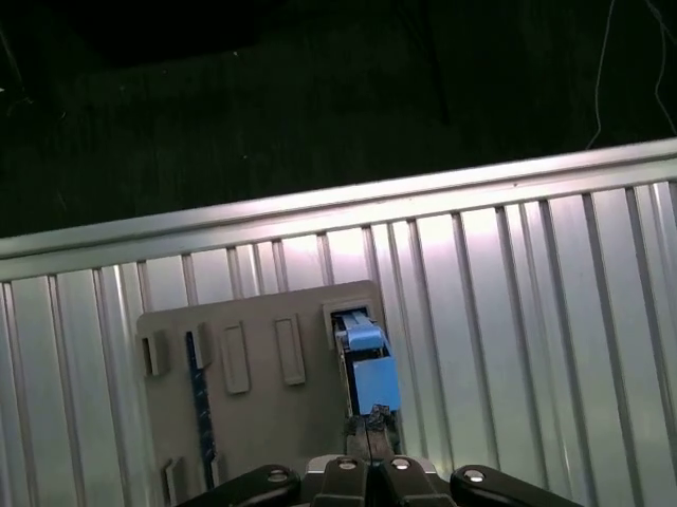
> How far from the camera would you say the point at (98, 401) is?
Somewhere near 0.356 m.
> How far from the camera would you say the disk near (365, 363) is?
Somewhere near 0.210 m.
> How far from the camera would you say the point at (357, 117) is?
Somewhere near 1.183 m.
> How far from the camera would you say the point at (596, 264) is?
Somewhere near 0.368 m.
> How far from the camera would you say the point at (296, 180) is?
Somewhere near 1.169 m.
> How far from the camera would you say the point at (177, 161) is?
Somewhere near 1.171 m.
